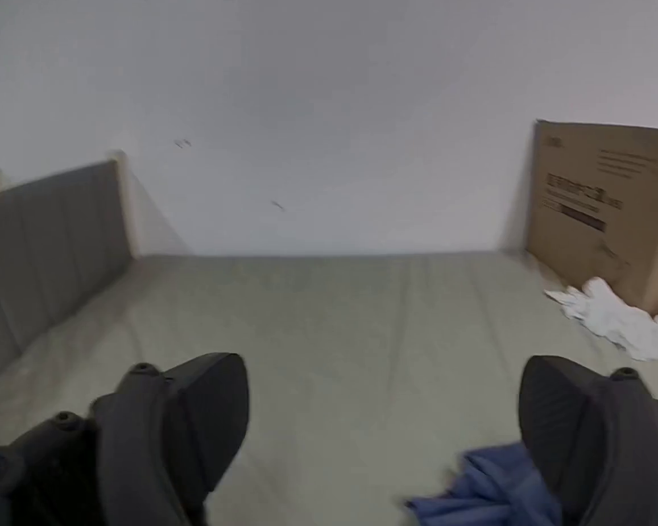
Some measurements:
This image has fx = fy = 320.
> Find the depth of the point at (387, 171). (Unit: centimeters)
102.6 centimeters
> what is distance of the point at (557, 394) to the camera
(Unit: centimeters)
7.0 centimeters
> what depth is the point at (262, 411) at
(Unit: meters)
0.501 meters
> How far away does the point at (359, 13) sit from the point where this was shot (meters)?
0.817 meters
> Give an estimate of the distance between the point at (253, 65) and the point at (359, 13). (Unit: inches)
15.0 inches
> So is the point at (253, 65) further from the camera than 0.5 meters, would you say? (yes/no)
yes
